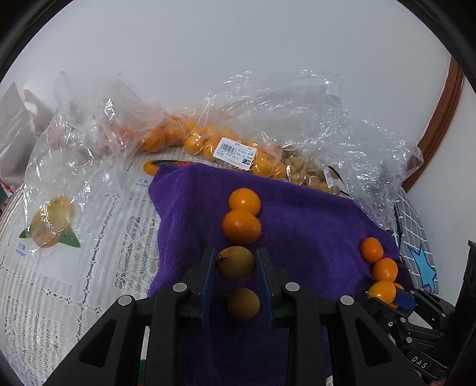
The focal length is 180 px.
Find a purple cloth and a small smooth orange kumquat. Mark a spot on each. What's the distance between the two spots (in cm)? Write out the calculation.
Purple cloth: at (313, 235), depth ≈ 22.0 cm
Small smooth orange kumquat: at (243, 199), depth ≈ 18.2 cm
Gap in the image plane ≈ 10.2 cm
Depth gap = 22.0 - 18.2 = 3.8 cm
Straight-line distance = √(gap in the image plane² + depth gap²) = √(10.2² + 3.8²) = 10.9 cm
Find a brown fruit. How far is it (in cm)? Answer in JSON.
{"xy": [235, 262], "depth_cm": 11.4}
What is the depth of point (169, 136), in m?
0.253
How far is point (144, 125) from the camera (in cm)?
20.2
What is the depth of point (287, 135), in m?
0.301
